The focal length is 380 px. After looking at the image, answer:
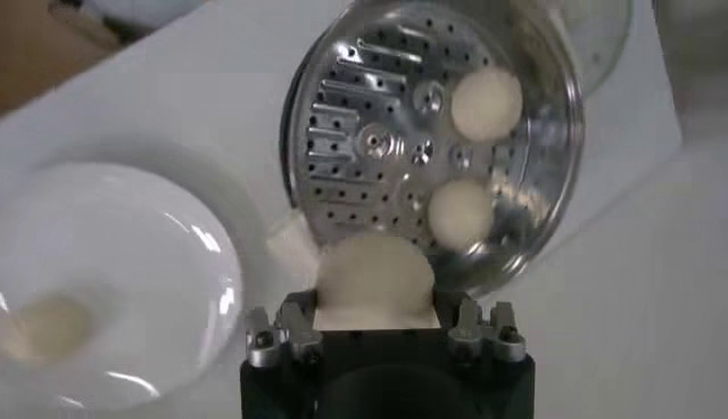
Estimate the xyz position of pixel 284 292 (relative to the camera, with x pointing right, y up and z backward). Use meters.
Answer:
(-0.120, -0.111, -0.551)

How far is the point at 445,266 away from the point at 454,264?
0.40 inches

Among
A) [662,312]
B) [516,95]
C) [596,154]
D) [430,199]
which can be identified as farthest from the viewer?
[596,154]

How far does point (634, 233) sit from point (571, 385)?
324 mm

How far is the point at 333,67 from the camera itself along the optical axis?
35.8 centimetres

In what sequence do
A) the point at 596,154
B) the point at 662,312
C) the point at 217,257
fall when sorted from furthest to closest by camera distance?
the point at 596,154, the point at 662,312, the point at 217,257

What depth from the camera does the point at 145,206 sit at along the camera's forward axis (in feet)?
1.507

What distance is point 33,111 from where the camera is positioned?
418mm

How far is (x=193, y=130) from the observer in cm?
47.1

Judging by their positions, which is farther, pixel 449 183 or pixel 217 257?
pixel 217 257

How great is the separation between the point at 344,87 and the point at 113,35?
98.5 centimetres

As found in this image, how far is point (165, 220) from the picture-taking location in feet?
1.543

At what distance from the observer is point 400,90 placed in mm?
383

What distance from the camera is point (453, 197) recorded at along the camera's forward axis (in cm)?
40.6

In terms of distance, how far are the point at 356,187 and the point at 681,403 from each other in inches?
20.94

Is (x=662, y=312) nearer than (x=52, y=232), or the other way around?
(x=52, y=232)

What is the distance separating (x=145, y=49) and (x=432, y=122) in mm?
347

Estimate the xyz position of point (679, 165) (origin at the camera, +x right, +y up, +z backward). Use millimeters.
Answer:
(613, 99, -726)

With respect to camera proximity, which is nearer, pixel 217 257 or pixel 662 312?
pixel 217 257

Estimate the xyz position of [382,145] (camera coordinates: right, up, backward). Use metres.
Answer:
(0.016, 0.073, -0.389)

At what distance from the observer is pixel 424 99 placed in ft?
1.285

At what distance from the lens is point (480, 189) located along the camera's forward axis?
41.5 centimetres

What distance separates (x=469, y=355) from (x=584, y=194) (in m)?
0.634
